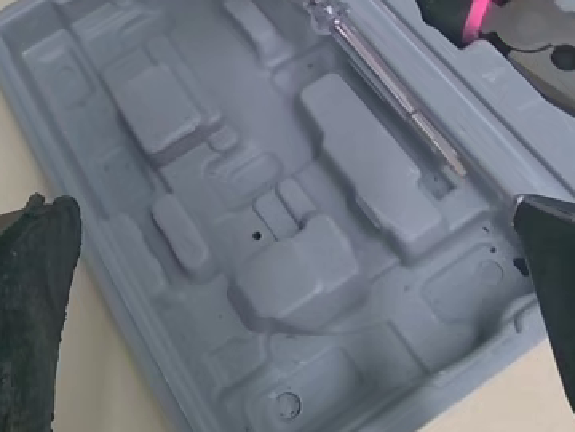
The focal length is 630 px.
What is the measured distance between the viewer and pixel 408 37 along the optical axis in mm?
205

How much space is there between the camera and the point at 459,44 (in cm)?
21.1

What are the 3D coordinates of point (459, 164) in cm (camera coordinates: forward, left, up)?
(19.2, -5.2, 1.6)

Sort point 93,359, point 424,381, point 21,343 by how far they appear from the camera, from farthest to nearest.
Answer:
1. point 93,359
2. point 424,381
3. point 21,343

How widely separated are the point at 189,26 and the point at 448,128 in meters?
0.10

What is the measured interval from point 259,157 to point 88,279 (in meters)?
0.07

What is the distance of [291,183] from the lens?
0.654ft

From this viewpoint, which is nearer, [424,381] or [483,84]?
[424,381]

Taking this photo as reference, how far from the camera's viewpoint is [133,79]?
0.685ft

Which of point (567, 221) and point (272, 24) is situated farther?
point (272, 24)

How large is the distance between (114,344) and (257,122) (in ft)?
0.28

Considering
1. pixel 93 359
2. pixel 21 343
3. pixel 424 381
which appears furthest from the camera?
pixel 93 359

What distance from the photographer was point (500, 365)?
0.16 m

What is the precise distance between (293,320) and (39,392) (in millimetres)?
108

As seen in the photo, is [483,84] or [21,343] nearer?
[21,343]

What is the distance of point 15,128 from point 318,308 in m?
0.13

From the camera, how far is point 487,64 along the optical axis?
0.20m

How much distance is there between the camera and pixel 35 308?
0.08 m

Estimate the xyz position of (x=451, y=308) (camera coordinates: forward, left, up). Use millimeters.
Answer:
(182, -46, -25)

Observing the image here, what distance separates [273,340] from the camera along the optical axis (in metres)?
0.18

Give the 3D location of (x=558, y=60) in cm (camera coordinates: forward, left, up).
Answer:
(20.0, -8.6, 5.0)

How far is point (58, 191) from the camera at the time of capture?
0.20 metres

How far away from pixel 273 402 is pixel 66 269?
3.93 inches
